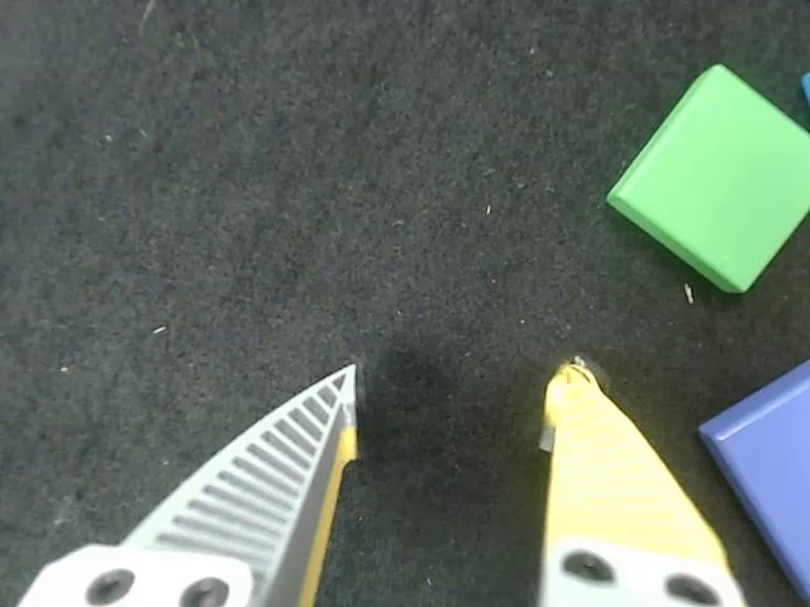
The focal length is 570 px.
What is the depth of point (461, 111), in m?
0.13
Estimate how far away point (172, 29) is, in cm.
12.9
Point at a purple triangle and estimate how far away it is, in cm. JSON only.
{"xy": [772, 443], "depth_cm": 12.6}
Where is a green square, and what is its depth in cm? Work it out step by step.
Position in the image: (715, 177)
Opposite edges: (671, 251), (780, 110)
Apparent size = sqrt((780 - 671)^2 + (251 - 110)^2) = 178 px
Physical size ≈ 3.6 cm
Depth = focal length * physical size / apparent size = 570 * 3.6 / 178 = 11.5 cm
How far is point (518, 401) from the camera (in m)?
0.13
